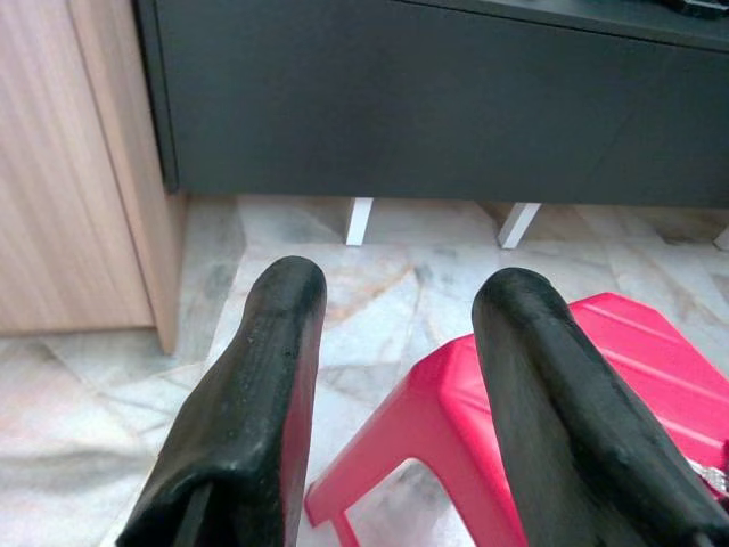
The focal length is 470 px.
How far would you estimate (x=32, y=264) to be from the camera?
0.577 metres

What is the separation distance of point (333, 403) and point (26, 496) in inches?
17.49

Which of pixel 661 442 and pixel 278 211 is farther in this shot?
pixel 278 211

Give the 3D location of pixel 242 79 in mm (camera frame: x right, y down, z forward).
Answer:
(-170, -264, 624)

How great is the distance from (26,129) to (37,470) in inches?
18.84

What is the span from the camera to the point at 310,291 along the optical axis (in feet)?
0.319

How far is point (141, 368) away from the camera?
76.4 centimetres

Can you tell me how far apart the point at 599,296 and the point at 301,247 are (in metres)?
0.696

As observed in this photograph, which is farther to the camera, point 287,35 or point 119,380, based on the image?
point 119,380

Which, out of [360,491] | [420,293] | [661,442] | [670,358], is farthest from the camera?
[420,293]

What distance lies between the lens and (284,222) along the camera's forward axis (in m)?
1.071

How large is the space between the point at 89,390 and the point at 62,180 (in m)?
0.383

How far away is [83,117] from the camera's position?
446mm

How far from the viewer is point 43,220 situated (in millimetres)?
530

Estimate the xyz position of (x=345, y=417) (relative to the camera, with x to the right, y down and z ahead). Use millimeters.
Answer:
(-35, 248, 780)

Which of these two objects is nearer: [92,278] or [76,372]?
[92,278]

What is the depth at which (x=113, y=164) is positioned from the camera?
1.616 feet

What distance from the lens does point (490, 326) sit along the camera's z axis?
0.099 meters

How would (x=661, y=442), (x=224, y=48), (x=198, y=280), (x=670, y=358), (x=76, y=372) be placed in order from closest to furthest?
(x=661, y=442) < (x=670, y=358) < (x=224, y=48) < (x=76, y=372) < (x=198, y=280)

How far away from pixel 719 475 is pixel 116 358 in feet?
2.642

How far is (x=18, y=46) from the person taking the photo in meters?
0.389

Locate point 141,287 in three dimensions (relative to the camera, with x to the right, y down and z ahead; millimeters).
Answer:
(-318, 22, 647)

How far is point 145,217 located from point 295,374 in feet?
1.947
